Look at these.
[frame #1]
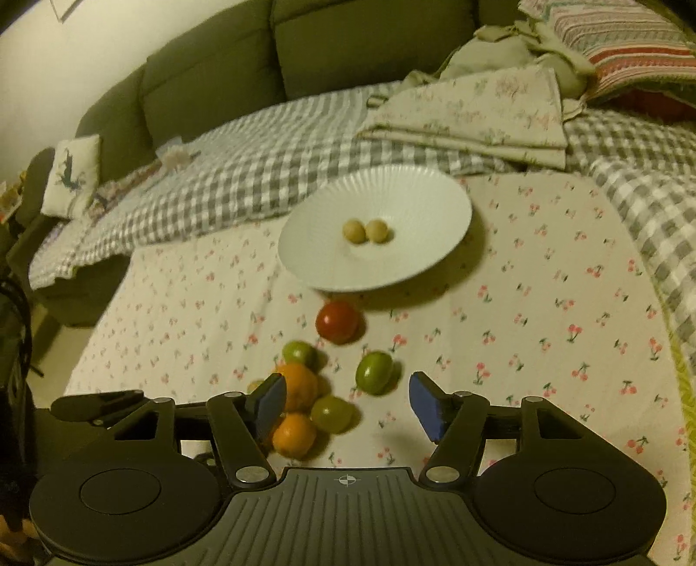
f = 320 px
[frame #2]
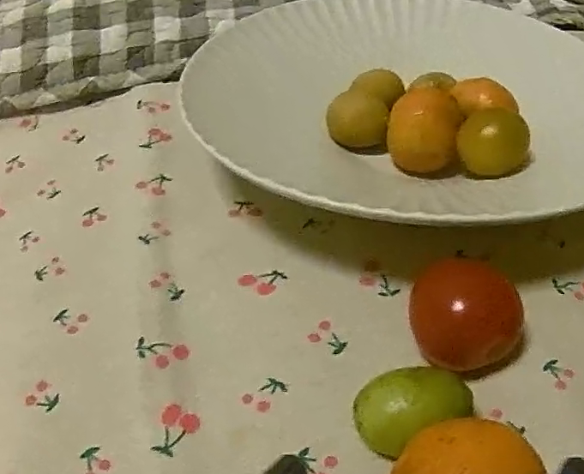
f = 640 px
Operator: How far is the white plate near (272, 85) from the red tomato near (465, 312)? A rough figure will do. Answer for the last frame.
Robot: 16 cm
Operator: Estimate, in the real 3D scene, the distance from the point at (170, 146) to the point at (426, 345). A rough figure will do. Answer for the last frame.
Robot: 17 cm
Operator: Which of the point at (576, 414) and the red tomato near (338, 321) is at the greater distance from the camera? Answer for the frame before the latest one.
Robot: The red tomato near (338, 321)
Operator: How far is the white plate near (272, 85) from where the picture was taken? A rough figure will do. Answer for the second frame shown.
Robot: 30 cm
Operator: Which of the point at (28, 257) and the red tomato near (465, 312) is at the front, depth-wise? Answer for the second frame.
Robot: The red tomato near (465, 312)
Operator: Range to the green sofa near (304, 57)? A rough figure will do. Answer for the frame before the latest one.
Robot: 75 cm
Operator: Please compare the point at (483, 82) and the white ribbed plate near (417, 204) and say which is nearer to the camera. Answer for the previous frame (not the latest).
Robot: The white ribbed plate near (417, 204)
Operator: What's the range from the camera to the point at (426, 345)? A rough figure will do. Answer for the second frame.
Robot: 19 cm
